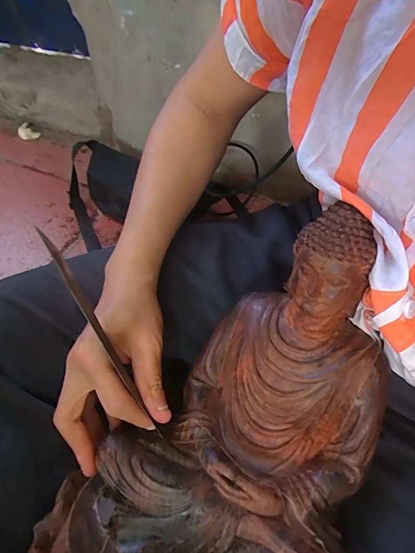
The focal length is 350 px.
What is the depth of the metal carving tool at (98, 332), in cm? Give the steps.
Edge pixels: (40, 230), (148, 414)
True span across the line of sight ~ 14.5 cm
Span in the image = sqrt((148 - 40)**2 + (414 - 230)**2) = 213 px
Distance from the camera = focal length * true span / span in the image = 350 * 14.5 / 213 = 23.8 cm
